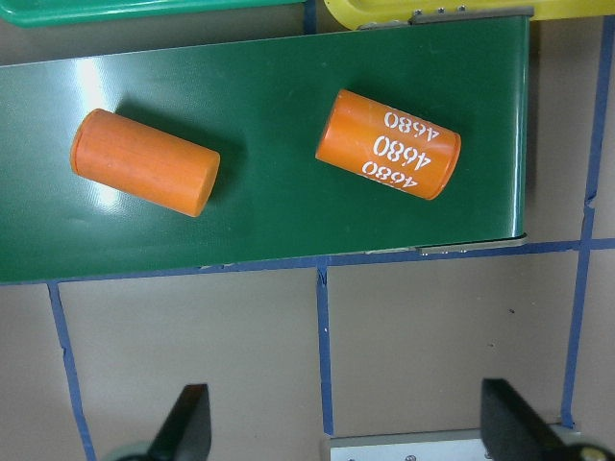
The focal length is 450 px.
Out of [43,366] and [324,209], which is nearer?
[324,209]

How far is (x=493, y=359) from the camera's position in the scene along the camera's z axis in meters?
0.432

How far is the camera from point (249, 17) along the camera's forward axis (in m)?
0.348

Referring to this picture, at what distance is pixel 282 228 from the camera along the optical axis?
1.059ft

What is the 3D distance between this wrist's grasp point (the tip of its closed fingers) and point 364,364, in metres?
0.285

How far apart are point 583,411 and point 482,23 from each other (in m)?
0.393

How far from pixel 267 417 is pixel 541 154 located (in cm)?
35.4

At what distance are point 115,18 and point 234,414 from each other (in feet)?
1.200

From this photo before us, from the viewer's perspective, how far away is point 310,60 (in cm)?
29.5

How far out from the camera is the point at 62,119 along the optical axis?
0.999 ft

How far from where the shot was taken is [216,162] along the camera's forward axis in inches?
11.65

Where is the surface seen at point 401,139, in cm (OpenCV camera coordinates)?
(5.7, -5.7, 28.0)

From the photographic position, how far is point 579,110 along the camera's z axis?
36.9cm

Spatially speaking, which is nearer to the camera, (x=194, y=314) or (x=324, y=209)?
(x=324, y=209)

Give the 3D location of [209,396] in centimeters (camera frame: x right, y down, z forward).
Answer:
(-9.8, 16.3, 44.1)

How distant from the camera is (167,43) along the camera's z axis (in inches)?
13.90

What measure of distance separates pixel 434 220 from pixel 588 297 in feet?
0.678

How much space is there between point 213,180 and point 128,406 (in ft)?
0.915

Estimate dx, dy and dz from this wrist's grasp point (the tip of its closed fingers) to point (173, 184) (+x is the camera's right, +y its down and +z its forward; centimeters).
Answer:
(-9.8, -8.7, 12.4)

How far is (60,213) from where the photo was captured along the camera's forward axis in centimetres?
32.0

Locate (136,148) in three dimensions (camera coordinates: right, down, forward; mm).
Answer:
(-109, -52, 282)

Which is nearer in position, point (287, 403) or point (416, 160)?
point (416, 160)

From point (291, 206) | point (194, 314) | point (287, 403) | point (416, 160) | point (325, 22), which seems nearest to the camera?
point (416, 160)

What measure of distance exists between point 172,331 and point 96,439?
0.151 metres

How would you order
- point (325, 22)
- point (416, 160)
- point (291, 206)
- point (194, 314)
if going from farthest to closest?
1. point (194, 314)
2. point (325, 22)
3. point (291, 206)
4. point (416, 160)

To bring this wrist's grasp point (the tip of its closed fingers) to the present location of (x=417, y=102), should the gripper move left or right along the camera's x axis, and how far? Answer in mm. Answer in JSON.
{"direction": "right", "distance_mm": 61}

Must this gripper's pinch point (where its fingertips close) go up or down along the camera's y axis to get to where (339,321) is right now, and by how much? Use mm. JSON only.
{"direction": "down", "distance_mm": 28}
